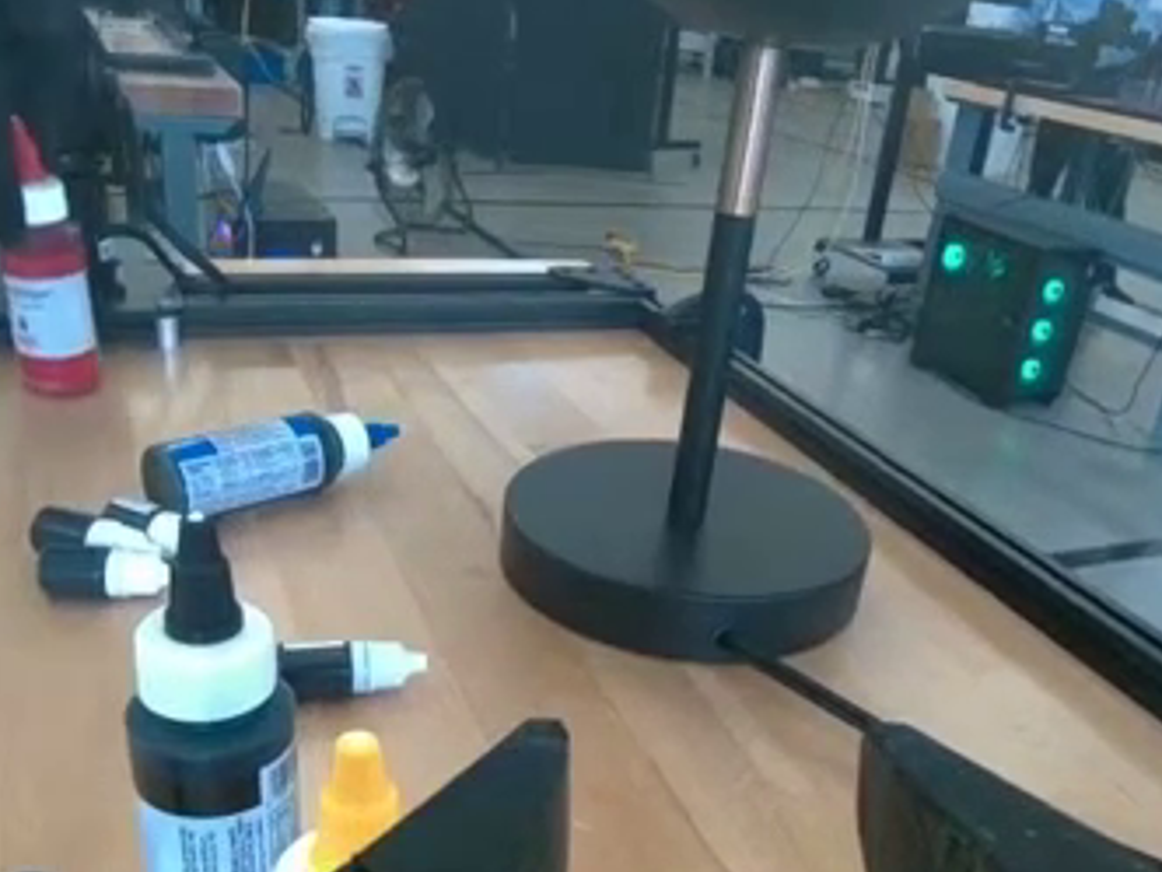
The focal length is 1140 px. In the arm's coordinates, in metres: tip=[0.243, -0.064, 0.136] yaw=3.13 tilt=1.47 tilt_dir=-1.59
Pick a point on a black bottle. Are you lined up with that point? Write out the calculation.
Black bottle: pixel (208, 709)
Where the gripper would land if lowered vertically: below the image
Error right in the image ≈ -0.083 m
Error up in the image ≈ 0.102 m
Image right, in the arm's axes = (cos(yaw), sin(yaw)) = (cos(3.13), sin(3.13)) = (-1.000, 0.012)
Image up, in the arm's axes = (-sin(yaw), cos(yaw)) = (-0.012, -1.000)
Move = error right × image right + error up × image up = -0.083 × (-1.000, 0.012) + 0.102 × (-0.012, -1.000) = (0.082, -0.103) m
New position = tip + move = (0.243, -0.064) + (0.082, -0.103) = (0.325, -0.167) m
Distance to move = √(0.082² + (-0.103)²) = 0.132 m
Lined up (within 0.02 m)? 0.132 ≥ 0.02, so no
